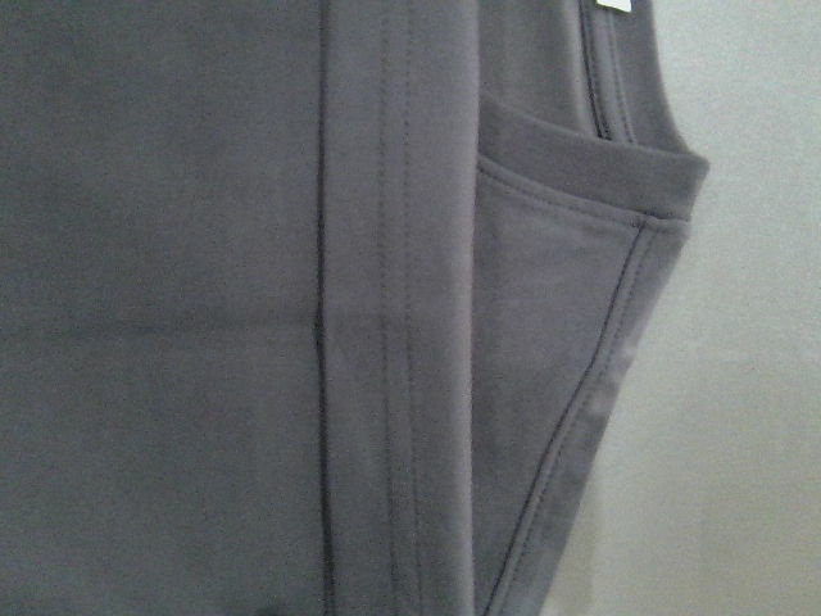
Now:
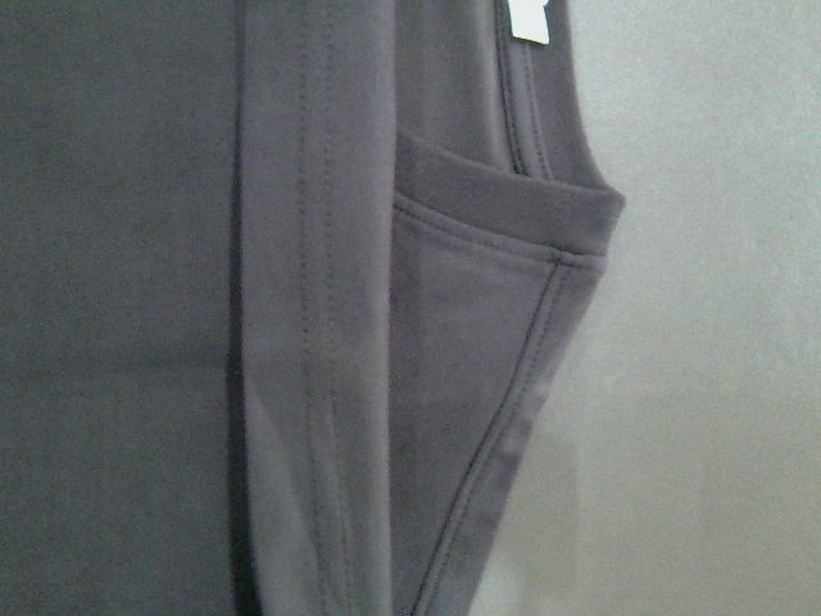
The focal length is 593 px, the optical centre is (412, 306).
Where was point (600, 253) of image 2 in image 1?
[685, 217]
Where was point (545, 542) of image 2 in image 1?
[631, 505]
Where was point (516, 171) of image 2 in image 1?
[600, 136]
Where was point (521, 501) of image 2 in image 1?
[606, 463]
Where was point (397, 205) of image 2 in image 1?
[483, 169]
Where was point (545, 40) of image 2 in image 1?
[628, 8]
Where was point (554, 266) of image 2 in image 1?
[639, 230]
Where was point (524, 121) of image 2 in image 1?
[608, 87]
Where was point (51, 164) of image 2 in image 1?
[162, 130]
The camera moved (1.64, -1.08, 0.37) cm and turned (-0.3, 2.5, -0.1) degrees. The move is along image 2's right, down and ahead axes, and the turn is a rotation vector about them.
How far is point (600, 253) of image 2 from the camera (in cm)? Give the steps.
Same point in image 1: (685, 217)
Lens distortion: small
Without the rotation = (685, 217) rotated by (0.3, -2.5, 0.1) degrees = (655, 216)
Parallax in x = 655 − 600 = 55 px
Pixels from centre = 655 − 412 = 243 px
Depth = (focal length × move right − pixels from centre × move ahead) / parallax = (593 × 1.64 − 243 × 0.37) / 55 = (972.52 − 89.91) / 55 = 882.61 / 55 = 16.0 cm
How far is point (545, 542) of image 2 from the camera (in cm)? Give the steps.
Same point in image 1: (631, 505)
Lens distortion: small
Without the rotation = (631, 505) rotated by (0.3, -2.5, 0.1) degrees = (601, 499)
Parallax in x = 601 − 545 = 56 px
Pixels from centre = 601 − 412 = 189 px
Depth = (focal length × move right − pixels from centre × move ahead) / parallax = (593 × 1.64 − 189 × 0.37) / 56 = (972.52 − 69.93) / 56 = 902.59 / 56 = 16.1 cm
